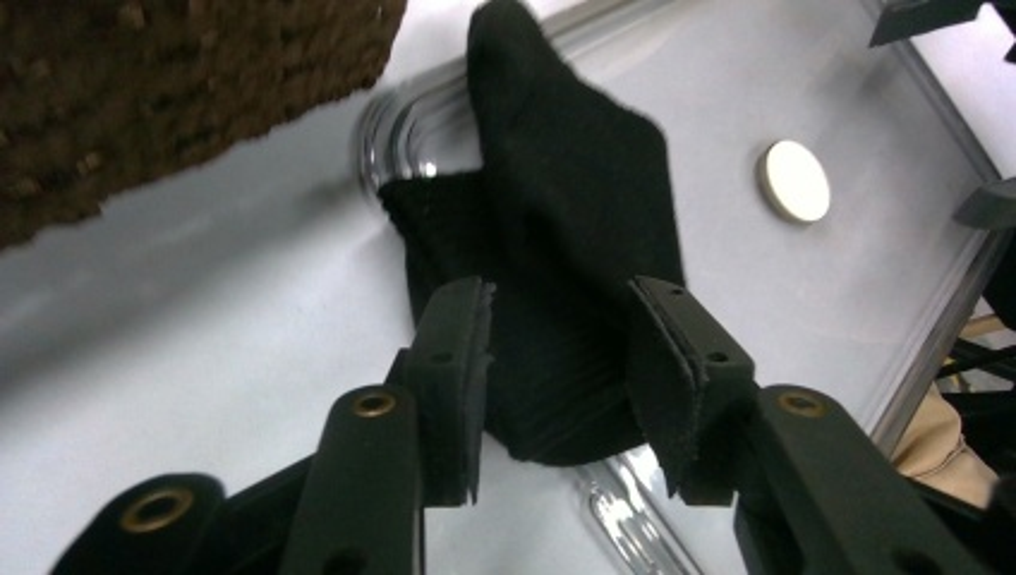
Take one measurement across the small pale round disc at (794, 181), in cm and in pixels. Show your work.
Real size ≈ 3.4 cm
Edges: (771, 146), (818, 216)
Apparent size = √((818 − 771)² + (216 − 146)²) = 84 px
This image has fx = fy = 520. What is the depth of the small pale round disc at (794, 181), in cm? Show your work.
Depth = focal length × real size / apparent size = 520 × 3.4 / 84 = 21.0 cm
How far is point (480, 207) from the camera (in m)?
0.135
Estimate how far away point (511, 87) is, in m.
0.139
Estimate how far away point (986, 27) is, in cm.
32.9
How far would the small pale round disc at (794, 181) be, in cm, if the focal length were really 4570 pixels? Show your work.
Depth = focal length × real size / apparent size = 4570 × 3.4 / 84 = 185.0 cm
